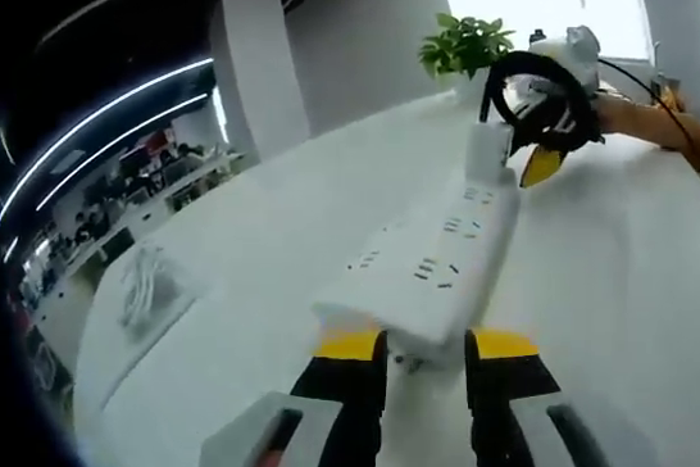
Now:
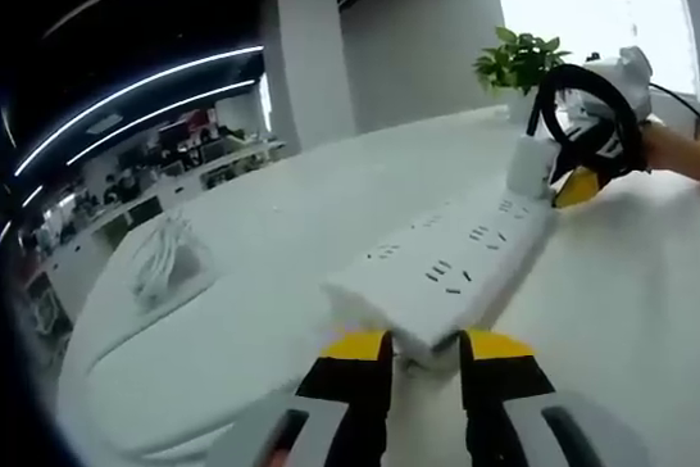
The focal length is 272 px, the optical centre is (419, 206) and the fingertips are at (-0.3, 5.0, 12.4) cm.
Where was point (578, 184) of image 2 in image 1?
[539, 162]
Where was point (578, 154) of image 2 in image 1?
[532, 134]
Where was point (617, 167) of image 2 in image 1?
[573, 141]
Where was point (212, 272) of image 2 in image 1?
[190, 293]
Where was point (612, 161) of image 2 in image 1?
[567, 135]
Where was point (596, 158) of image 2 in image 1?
[552, 135]
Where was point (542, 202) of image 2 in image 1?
[503, 185]
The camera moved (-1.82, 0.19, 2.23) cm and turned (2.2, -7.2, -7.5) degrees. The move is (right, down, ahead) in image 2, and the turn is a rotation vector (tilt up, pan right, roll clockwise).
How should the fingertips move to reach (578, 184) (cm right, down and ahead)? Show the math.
Match in image 1: (539, 162)
Lens distortion: too large to triangulate
Depth ~ 21.6 cm
Right of the camera ~ 14.5 cm
Down from the camera ~ -2.1 cm
Offset = (right, down, depth) - fingertips = (14.5, -2.1, 21.6) - (-0.3, 5.0, 12.4) = (14.8, -7.1, 9.2) cm
Between the fingers? no
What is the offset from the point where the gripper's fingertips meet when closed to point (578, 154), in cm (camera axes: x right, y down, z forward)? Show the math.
Match in image 1: (532, 134)
Lens distortion: too large to triangulate
Depth ~ 22.4 cm
Right of the camera ~ 15.2 cm
Down from the camera ~ -5.0 cm
Offset = (right, down, depth) - fingertips = (15.2, -5.0, 22.4) - (-0.3, 5.0, 12.4) = (15.5, -10.0, 10.0) cm
Between the fingers? no
